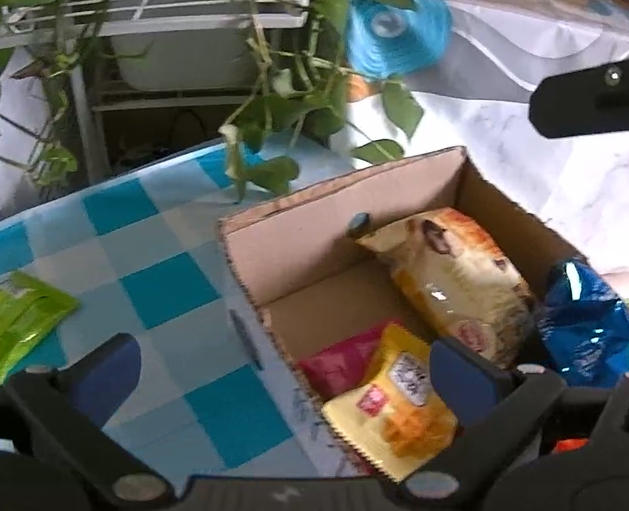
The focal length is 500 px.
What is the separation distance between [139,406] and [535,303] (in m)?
0.24

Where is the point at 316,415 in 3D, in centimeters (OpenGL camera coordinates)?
(0.1, -6.9, -20.8)

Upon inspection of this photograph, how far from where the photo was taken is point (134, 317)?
0.31 m

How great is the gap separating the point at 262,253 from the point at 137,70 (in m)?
0.41

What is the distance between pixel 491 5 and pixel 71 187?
548 millimetres

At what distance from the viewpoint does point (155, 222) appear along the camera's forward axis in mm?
384

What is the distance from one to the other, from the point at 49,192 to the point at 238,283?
0.44m

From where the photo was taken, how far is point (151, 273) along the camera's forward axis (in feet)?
1.13

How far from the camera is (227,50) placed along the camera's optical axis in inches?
22.08

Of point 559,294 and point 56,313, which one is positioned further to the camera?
point 56,313

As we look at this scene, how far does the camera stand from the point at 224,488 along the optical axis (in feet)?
0.20

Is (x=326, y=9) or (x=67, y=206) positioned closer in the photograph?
(x=326, y=9)

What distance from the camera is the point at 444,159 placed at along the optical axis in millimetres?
326

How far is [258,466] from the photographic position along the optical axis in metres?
0.25

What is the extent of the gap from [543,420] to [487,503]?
0.094 ft

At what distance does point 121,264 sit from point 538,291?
29.8 centimetres

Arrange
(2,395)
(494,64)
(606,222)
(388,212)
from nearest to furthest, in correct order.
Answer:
(2,395) < (388,212) < (494,64) < (606,222)

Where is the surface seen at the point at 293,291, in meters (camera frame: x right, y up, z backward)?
(-0.013, -0.023, -0.317)

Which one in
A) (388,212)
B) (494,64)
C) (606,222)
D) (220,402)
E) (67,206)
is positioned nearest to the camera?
(220,402)

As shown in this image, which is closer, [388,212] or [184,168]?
[388,212]

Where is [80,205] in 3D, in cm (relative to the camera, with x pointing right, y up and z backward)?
(-20.1, 4.2, -39.5)

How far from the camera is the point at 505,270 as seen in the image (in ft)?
0.93

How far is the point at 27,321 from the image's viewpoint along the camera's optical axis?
0.29 meters
